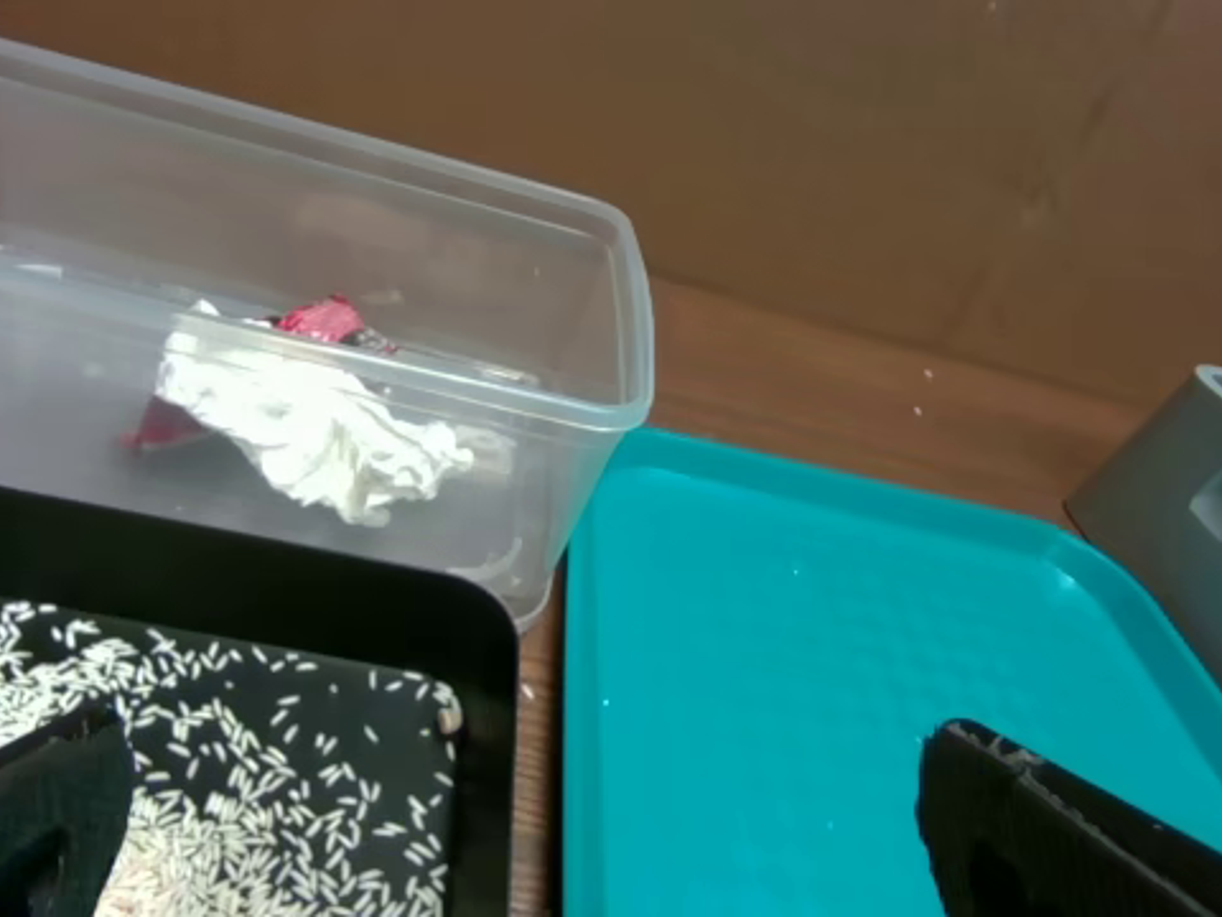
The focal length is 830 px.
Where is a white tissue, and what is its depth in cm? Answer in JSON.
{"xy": [342, 457], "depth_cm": 27.1}
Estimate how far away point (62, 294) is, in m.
0.233
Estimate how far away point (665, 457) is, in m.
0.413
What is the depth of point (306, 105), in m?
0.570
